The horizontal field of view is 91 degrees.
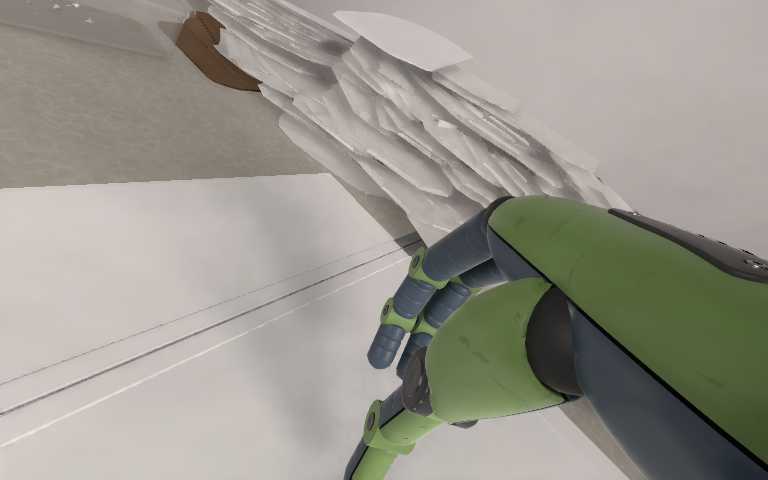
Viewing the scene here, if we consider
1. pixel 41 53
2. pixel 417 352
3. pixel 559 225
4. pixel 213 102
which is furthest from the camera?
pixel 213 102

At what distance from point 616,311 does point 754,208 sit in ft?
3.82

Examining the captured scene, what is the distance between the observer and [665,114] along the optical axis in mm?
934

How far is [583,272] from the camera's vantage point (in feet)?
0.24

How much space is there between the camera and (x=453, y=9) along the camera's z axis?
1168 millimetres

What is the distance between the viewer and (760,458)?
0.137ft

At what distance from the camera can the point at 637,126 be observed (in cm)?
97.0

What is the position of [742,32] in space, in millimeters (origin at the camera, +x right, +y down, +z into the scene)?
(792, -458, 833)

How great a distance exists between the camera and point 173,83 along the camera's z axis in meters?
0.37

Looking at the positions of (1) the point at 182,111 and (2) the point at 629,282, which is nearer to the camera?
(2) the point at 629,282

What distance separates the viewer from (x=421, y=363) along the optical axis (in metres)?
0.12

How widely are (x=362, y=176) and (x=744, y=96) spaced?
38.44 inches

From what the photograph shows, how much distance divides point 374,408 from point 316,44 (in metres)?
0.52

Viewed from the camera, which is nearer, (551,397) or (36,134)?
(551,397)

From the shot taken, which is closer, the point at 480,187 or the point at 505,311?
the point at 505,311

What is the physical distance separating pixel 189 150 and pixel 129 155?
4.6 centimetres

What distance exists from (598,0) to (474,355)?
1207 mm

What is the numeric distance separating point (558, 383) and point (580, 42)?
46.69 inches

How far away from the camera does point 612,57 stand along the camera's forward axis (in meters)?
0.97

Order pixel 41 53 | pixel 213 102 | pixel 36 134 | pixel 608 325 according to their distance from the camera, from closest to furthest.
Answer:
pixel 608 325
pixel 36 134
pixel 41 53
pixel 213 102

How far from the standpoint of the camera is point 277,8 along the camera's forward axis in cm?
56.5

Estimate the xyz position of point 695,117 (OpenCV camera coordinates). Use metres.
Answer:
(0.747, -0.294, 0.904)

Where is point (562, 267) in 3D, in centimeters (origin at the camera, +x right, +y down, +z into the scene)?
(3.7, 0.6, 7.8)
